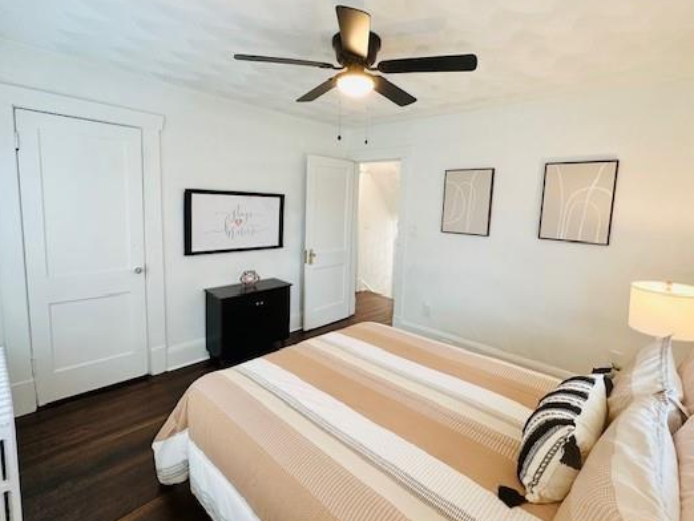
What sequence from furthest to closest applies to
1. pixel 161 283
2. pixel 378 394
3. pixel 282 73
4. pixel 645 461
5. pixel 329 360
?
1. pixel 161 283
2. pixel 282 73
3. pixel 329 360
4. pixel 378 394
5. pixel 645 461

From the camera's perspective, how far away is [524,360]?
315cm

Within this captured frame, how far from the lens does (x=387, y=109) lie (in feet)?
11.1

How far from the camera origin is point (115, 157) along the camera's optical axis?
8.60 ft

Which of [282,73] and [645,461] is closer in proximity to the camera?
[645,461]

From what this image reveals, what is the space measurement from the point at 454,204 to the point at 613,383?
2203 millimetres

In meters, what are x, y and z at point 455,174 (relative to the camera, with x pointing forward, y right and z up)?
(3.39, 1.07, 0.85)

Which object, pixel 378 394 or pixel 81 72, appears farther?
pixel 81 72

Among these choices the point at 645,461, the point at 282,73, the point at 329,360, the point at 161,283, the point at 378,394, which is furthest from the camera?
the point at 161,283

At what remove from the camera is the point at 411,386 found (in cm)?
181

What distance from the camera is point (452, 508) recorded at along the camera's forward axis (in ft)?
3.64

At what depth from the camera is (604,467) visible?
94cm

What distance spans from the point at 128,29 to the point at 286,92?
1.22 meters

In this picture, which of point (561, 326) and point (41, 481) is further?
point (561, 326)

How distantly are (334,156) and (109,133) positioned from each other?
2270 mm

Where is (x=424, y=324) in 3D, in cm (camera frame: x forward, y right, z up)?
(384, 85, -68)

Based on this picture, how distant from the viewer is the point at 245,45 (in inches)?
81.6

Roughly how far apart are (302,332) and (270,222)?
4.35 feet

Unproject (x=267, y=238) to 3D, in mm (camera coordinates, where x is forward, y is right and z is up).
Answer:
(3676, -818, 241)

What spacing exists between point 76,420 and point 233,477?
174 cm

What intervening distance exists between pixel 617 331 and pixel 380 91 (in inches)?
97.8

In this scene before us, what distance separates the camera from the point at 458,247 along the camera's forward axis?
3482 mm

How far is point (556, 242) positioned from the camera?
9.41ft
